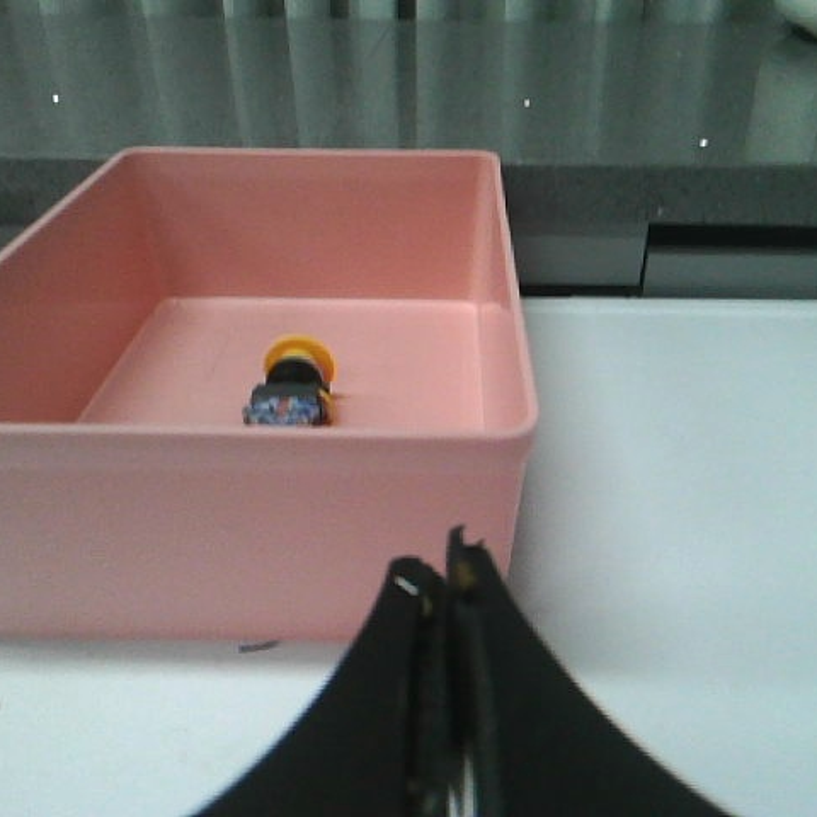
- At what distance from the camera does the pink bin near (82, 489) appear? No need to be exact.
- It's roughly 288 millimetres from the lens.
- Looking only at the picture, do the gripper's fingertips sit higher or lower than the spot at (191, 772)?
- In the picture, the gripper's fingertips appear higher than the spot at (191, 772).
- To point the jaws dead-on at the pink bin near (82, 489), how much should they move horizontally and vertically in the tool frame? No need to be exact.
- Move 122 millimetres left and 62 millimetres down.
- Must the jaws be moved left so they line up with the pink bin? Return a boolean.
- True
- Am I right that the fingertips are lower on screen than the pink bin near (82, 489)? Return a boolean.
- True.
